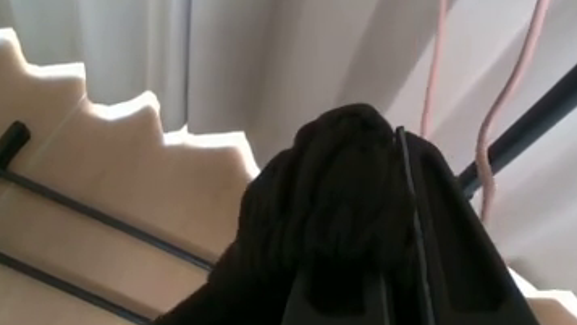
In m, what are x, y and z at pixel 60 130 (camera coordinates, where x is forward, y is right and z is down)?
(1.332, -0.548, -0.077)

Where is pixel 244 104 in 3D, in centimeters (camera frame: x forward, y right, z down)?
(121.1, -9.5, -13.1)

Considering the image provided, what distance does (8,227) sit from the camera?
1.207 metres

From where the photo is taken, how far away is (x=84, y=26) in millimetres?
1120

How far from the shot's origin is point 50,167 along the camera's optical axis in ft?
4.215

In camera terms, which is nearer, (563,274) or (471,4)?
(471,4)

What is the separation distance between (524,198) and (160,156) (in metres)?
0.870

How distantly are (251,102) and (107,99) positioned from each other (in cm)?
38.9

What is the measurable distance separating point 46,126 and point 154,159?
0.265m

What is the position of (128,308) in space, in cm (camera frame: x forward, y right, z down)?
(116.8, -34.3, 31.8)

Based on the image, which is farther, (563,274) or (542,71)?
(563,274)

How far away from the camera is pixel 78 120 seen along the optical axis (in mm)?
1352

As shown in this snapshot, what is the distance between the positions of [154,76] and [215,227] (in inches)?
14.90

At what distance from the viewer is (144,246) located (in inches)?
48.69

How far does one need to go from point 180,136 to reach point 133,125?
11.8cm

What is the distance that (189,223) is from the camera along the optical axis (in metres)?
1.280

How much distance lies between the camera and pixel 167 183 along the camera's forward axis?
1318mm

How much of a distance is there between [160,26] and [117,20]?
12.7 cm

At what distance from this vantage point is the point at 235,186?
1343mm

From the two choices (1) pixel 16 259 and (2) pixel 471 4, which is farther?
(1) pixel 16 259

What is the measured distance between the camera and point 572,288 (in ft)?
4.073
